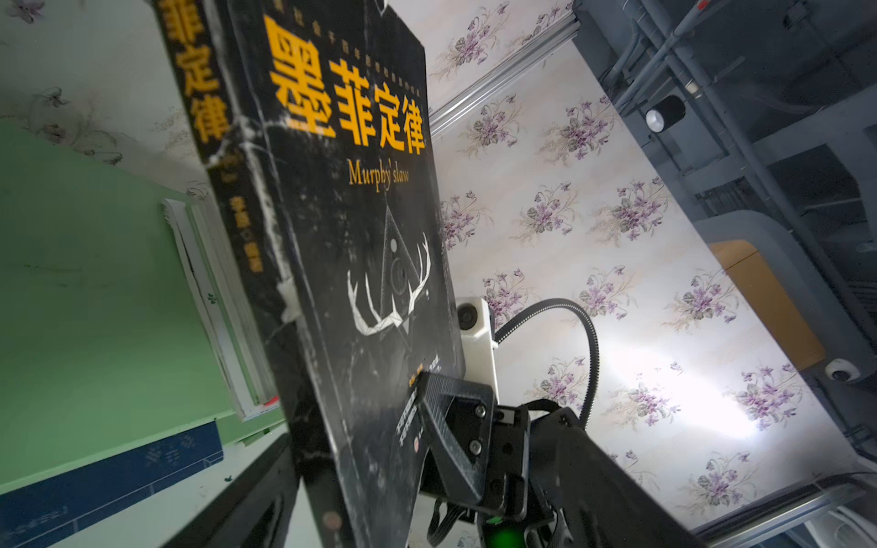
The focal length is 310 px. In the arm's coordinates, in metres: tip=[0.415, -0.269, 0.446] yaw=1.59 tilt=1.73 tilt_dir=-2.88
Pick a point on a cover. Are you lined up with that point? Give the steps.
Cover: at (303, 78)
Going straight down, the gripper lands at: (343, 503)
Error right in the picture ≈ -0.110 m
Error up in the picture ≈ 0.019 m
Picture right, in the arm's axes = (cos(yaw), sin(yaw)) = (cos(1.59), sin(1.59)) = (-0.019, 1.000)
Picture up, in the arm's axes = (-sin(yaw), cos(yaw)) = (-1.000, -0.019)
Move = error right · picture right + error up · picture up = -0.110 · (-0.019, 1.000) + 0.019 · (-1.000, -0.019) = (-0.017, -0.110) m
Target = tip + move = (0.415, -0.269) + (-0.017, -0.110) = (0.398, -0.379) m
Distance to move = √((-0.017)² + (-0.110)²) = 0.111 m
Lined up (within 0.02 m)? 0.111 ≥ 0.02, so no
